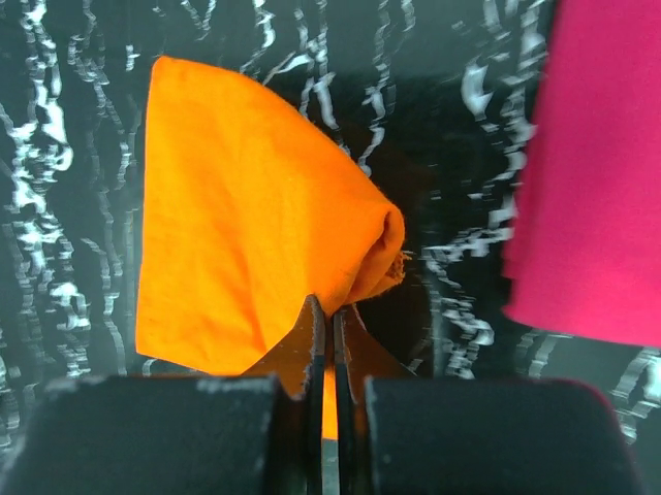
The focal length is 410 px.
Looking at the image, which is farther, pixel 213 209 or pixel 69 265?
pixel 69 265

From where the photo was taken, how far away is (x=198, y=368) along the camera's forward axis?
28.6cm

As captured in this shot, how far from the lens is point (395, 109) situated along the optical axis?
23.5 centimetres

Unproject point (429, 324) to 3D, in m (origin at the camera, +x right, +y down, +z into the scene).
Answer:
(0.061, 0.047, 0.260)

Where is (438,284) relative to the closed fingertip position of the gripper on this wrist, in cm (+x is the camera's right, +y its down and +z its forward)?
(6.6, 0.1, 10.3)

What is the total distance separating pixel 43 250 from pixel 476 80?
350 mm

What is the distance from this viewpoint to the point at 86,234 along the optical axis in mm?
316

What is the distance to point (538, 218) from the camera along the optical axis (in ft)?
0.686

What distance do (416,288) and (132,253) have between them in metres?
0.214

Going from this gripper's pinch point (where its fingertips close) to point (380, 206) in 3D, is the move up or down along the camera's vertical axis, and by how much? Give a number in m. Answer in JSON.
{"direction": "up", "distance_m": 0.035}

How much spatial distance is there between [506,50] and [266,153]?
0.141m

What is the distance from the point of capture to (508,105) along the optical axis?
0.219m

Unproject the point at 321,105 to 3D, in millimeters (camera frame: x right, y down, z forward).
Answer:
(-8, -89, 246)

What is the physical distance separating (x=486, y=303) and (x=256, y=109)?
17.3cm

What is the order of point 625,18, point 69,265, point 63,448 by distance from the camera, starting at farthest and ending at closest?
point 69,265 > point 625,18 > point 63,448

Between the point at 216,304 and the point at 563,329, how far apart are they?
0.209m

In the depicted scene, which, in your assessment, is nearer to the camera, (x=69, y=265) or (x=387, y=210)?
(x=387, y=210)

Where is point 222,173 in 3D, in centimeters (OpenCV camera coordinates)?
(-6.5, -4.6, 23.6)

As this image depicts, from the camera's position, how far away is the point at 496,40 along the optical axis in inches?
8.41

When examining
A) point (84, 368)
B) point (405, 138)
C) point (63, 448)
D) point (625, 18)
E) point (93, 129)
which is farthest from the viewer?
point (84, 368)

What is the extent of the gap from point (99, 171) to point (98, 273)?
82mm

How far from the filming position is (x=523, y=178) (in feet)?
0.714

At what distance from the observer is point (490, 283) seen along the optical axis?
244 mm

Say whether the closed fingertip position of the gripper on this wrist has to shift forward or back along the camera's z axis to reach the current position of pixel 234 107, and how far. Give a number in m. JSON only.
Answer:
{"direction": "forward", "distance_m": 0.057}

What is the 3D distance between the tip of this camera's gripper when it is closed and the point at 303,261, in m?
0.019

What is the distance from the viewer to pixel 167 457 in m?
0.030

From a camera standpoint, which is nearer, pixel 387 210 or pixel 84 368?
pixel 387 210
